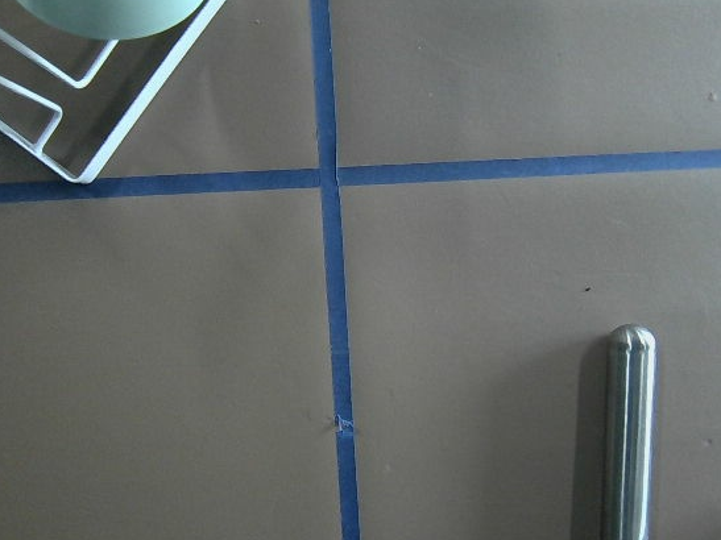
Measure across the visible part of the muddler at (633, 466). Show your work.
Real span ≈ 2.5 cm
Edge pixels: (605, 465), (652, 467)
Apparent span = √((652 − 605)² + (467 − 465)²) = 47 px
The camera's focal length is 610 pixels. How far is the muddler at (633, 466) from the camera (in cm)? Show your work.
Distance = focal length × real span ÷ apparent span = 610 × 2.5 ÷ 47 = 32.4 cm
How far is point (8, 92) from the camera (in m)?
0.302
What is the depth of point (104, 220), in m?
0.313
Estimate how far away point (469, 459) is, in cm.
33.9
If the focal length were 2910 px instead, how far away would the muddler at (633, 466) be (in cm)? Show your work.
Distance = focal length × real span ÷ apparent span = 2910 × 2.5 ÷ 47 = 154.8 cm
